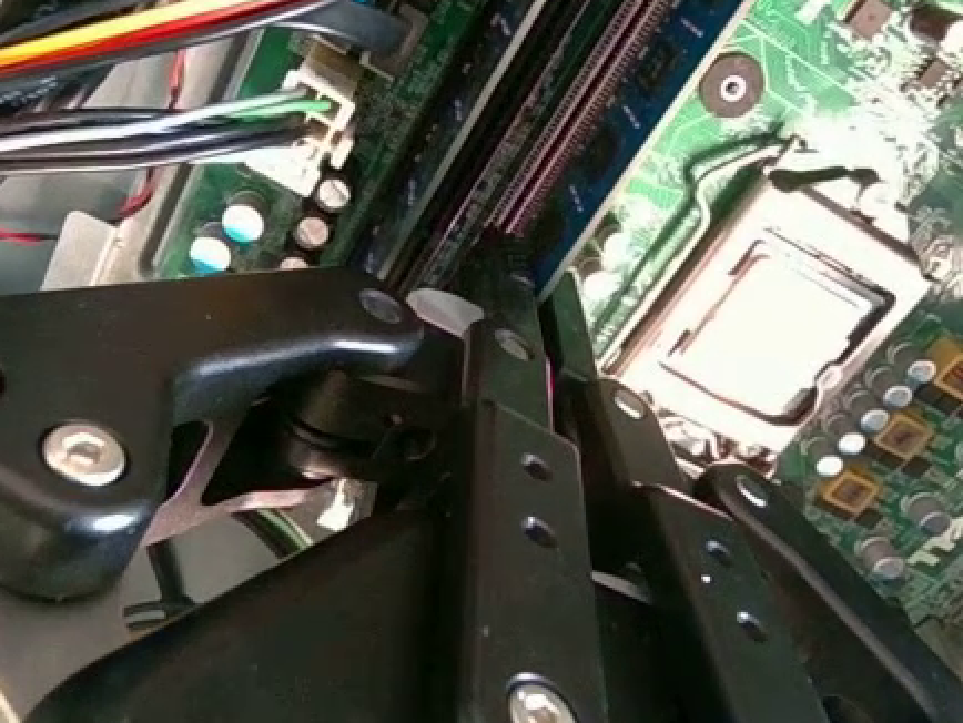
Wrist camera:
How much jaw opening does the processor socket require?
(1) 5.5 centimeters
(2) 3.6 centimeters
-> 1
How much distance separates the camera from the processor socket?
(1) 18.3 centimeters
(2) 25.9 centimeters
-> 1
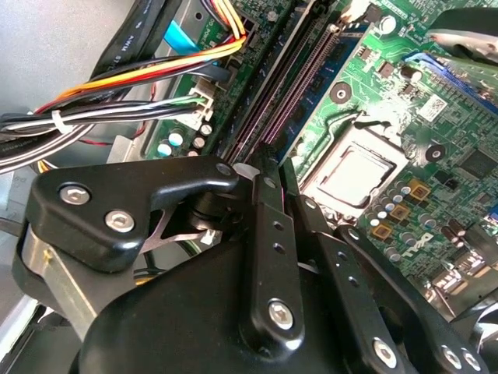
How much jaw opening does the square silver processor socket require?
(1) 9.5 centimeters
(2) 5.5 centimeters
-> 2
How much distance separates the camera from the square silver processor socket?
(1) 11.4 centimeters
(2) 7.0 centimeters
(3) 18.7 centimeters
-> 3
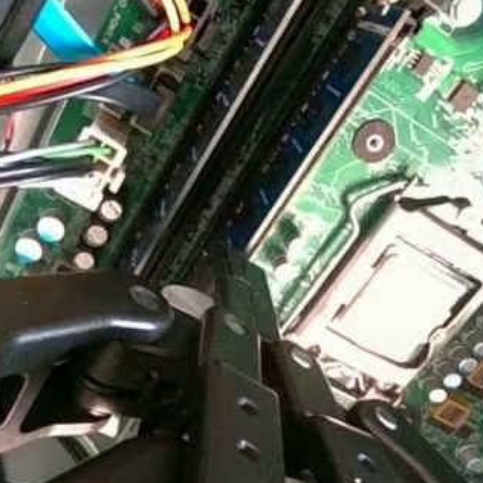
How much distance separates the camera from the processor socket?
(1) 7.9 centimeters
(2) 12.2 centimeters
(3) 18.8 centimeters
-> 3
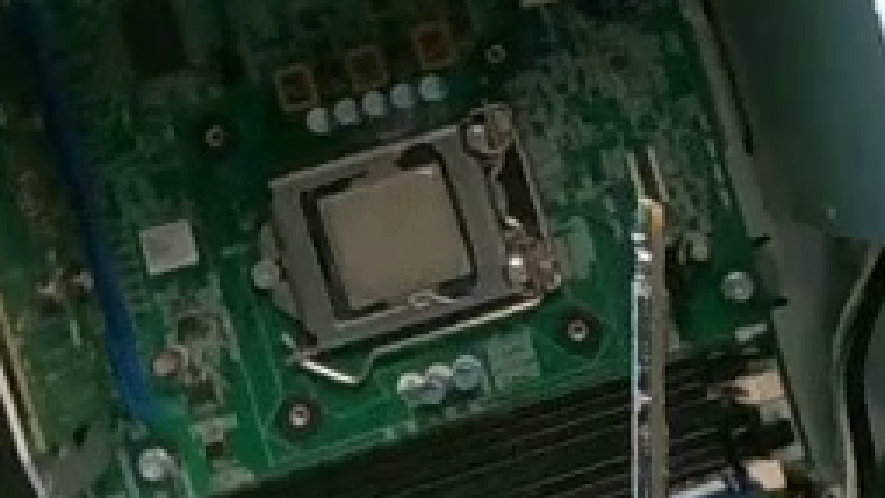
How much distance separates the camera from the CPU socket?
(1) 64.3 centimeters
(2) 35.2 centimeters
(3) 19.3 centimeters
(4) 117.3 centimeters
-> 2
